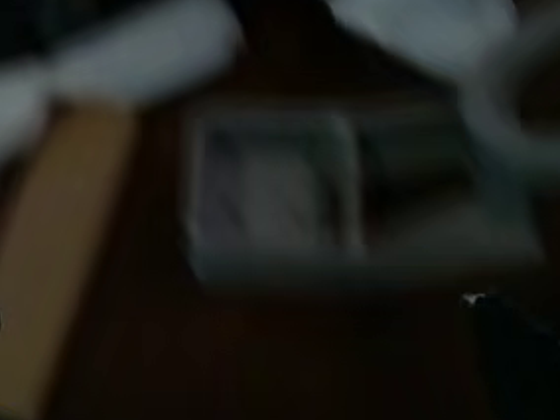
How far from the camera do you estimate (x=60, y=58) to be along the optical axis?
316 millimetres

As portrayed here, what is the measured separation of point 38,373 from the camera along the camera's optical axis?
10.51 inches

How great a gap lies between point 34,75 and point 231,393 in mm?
161

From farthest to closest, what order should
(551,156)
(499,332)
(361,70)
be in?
(361,70) → (551,156) → (499,332)

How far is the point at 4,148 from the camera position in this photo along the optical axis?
0.322m

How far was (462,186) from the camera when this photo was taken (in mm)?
243

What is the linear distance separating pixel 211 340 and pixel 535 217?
0.100 metres

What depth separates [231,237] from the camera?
0.788 feet

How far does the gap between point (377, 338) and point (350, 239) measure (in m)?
0.029

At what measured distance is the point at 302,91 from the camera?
0.954 ft

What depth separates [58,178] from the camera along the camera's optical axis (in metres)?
0.307

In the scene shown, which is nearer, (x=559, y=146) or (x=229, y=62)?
(x=559, y=146)

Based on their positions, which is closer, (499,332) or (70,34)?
(499,332)

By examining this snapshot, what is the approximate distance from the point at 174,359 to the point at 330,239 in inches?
2.46

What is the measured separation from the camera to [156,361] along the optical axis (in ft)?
0.833

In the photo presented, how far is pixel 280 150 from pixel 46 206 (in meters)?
0.104

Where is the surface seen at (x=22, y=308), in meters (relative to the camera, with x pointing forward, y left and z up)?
(0.283, 0.094, -0.036)

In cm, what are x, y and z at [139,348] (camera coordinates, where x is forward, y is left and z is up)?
(25.9, 4.6, -4.5)

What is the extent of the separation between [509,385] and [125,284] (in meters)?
0.190

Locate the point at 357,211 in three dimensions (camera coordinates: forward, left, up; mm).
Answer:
(240, -22, 0)

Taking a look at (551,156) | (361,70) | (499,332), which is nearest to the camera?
(499,332)

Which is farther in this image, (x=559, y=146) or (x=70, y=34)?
(x=70, y=34)

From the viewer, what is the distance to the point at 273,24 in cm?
31.2
